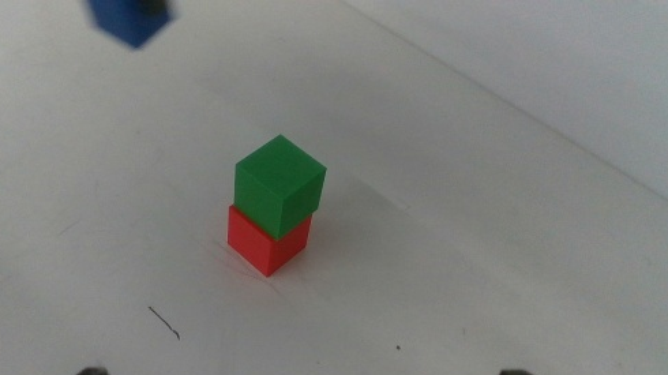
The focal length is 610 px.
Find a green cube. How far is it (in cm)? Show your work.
Position in the image: (278, 175)
Opposite edges: (245, 158), (311, 213)
Size in pixels = √((311 - 245)² + (213 - 158)²) = 86 px
Real size ≈ 6.8 cm
Depth = focal length · real size / size in pixels = 610 · 6.8 / 86 = 48.2 cm
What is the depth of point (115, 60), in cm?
67.2
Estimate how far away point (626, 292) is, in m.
0.546
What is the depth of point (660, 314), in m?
0.535
